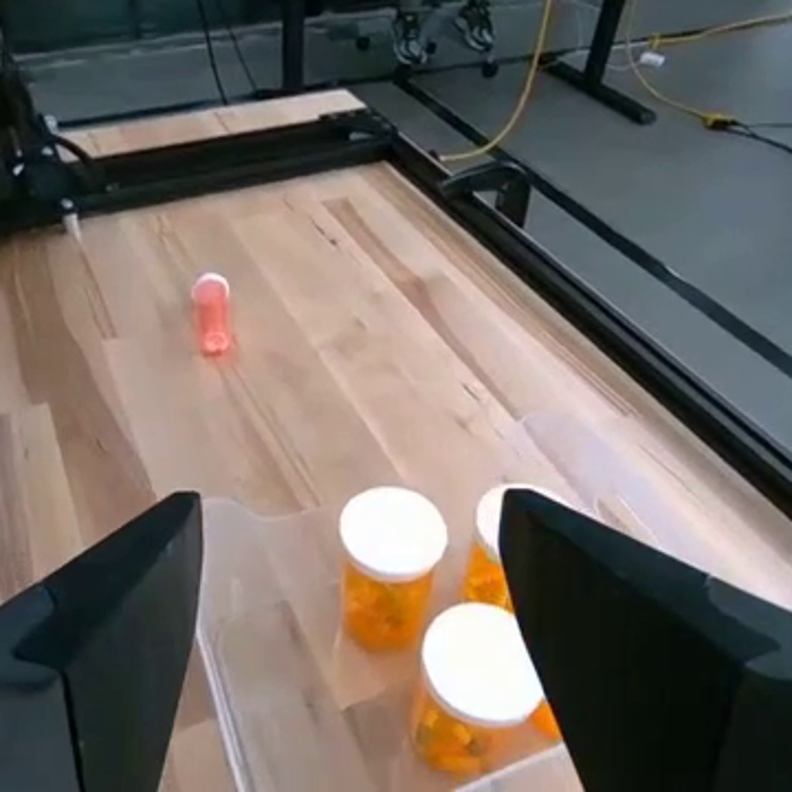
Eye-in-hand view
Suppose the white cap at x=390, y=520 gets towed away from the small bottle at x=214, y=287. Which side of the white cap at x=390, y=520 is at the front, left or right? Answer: right
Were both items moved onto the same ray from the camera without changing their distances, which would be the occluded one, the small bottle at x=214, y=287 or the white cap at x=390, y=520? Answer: the small bottle
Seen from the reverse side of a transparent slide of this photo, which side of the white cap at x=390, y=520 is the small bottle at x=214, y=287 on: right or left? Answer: right
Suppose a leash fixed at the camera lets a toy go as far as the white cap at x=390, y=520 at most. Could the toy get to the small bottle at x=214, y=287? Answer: no
